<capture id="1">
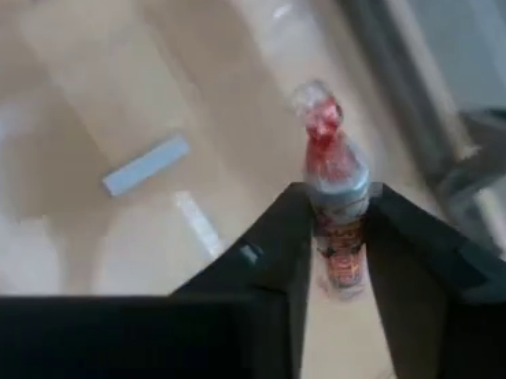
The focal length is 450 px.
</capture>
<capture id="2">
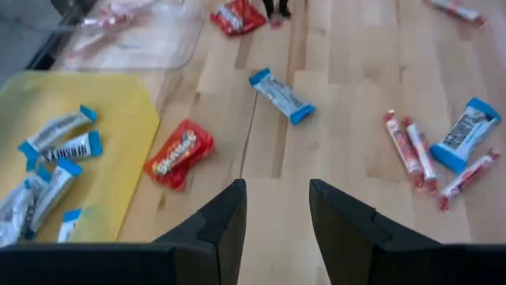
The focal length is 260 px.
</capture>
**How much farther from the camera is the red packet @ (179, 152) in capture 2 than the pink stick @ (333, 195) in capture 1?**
204 millimetres

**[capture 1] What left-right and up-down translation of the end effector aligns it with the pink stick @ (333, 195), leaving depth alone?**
Left 4 millimetres and up 12 millimetres

